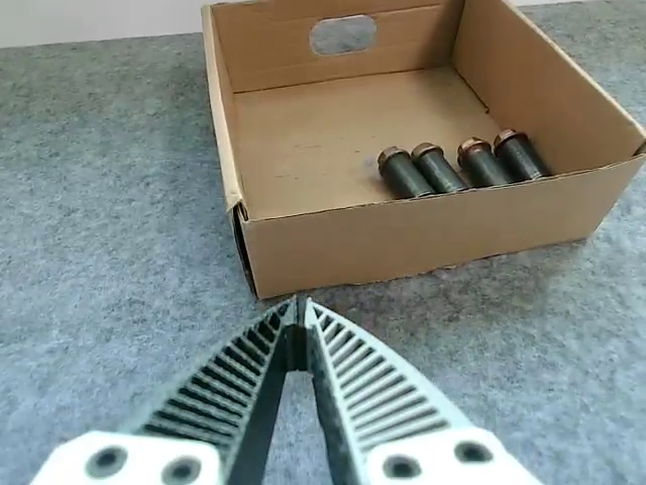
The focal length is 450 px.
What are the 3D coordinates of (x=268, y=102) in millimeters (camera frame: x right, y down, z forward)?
(-38, -98, 319)

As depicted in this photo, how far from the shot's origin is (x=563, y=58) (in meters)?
0.23

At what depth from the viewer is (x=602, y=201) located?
21.1 cm

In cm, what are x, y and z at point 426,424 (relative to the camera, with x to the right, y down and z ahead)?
(1.9, 3.3, 8.2)

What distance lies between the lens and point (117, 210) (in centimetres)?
25.9

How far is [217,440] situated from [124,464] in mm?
16

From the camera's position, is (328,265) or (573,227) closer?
(328,265)

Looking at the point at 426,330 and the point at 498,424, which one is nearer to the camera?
the point at 498,424

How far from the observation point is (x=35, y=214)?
0.848 ft

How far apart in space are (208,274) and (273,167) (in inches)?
3.28

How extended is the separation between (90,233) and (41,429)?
10.5 cm

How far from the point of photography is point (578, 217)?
217 millimetres

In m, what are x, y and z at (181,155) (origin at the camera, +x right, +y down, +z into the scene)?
(-0.089, -0.055, 0.287)

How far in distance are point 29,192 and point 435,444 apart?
28.1 cm

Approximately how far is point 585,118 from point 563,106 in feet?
0.06

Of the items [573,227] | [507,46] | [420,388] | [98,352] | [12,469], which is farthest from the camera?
[507,46]

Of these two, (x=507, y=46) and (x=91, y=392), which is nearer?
(x=91, y=392)

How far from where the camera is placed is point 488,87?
0.977 feet

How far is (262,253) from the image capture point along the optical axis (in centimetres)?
18.6

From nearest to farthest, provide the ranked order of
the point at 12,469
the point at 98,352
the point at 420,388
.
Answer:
the point at 420,388
the point at 12,469
the point at 98,352

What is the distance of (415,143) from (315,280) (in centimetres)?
12.7

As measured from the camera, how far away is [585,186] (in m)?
0.20

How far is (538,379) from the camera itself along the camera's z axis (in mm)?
191
